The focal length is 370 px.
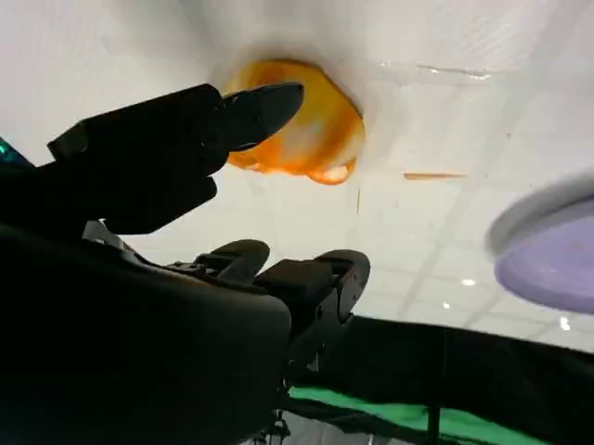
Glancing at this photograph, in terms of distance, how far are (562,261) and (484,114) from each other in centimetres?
17.8

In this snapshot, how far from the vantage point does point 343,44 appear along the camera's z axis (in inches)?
7.88

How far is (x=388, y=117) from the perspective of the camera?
232mm

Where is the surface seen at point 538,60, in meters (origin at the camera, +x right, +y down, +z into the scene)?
(0.121, -0.084, 0.181)

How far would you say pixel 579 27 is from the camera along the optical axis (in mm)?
164

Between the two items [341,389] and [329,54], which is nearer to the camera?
[329,54]

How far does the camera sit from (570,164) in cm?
22.5

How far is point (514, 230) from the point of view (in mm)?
288

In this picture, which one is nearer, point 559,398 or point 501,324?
point 501,324

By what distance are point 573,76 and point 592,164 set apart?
2.67 inches

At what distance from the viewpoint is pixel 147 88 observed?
0.265m

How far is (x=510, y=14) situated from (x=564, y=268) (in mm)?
243

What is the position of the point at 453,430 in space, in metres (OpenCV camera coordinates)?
(0.388, 0.511, 0.897)

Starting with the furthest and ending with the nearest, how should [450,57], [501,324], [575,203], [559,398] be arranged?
[559,398]
[501,324]
[575,203]
[450,57]

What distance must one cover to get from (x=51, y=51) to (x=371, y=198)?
0.264 m

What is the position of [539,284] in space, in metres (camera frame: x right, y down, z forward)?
(0.226, 0.054, 0.336)

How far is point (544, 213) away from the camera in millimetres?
265

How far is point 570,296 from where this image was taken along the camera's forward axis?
343 mm

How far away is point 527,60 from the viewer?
18.2cm

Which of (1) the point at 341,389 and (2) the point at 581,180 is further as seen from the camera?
(1) the point at 341,389

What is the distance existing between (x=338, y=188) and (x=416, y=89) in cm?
11.1

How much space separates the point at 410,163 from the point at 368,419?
1024 mm

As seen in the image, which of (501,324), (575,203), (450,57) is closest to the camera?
(450,57)
